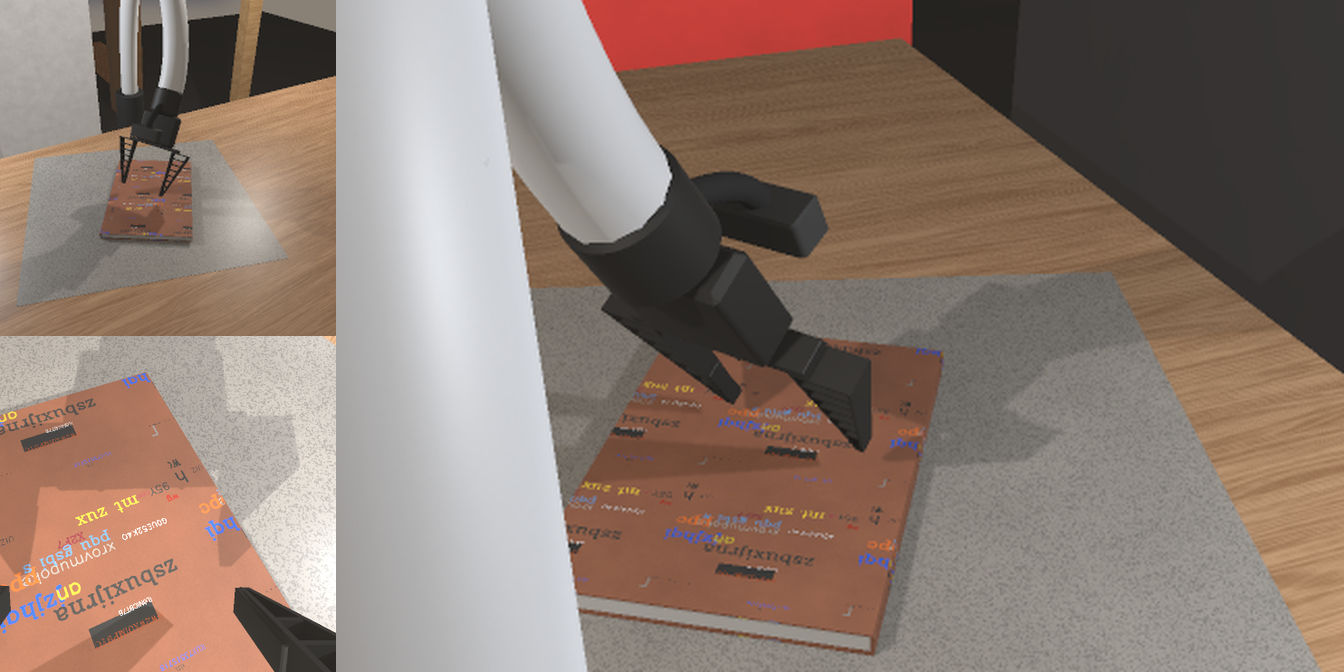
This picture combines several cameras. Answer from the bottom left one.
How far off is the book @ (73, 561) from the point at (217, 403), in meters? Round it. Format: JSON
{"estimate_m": 0.13}
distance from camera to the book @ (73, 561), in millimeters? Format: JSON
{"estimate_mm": 123}
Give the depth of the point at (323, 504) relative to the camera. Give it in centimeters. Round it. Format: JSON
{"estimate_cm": 17}
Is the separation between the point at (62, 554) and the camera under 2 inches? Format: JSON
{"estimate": false}
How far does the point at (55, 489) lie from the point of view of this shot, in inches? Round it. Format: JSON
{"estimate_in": 5}
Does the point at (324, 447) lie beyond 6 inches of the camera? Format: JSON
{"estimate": true}
